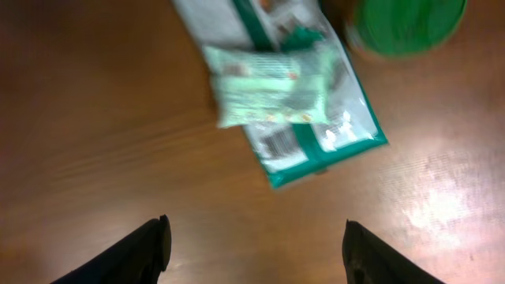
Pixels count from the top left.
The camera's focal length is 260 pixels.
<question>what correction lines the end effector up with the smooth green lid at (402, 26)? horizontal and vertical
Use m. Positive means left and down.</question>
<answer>[-0.111, -0.070]</answer>
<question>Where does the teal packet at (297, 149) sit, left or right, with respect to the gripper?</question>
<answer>right</answer>
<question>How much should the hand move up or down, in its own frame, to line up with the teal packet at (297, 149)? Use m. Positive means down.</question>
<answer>0.059</answer>
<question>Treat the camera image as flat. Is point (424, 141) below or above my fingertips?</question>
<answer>above</answer>
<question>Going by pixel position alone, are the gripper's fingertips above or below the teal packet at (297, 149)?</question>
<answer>below</answer>
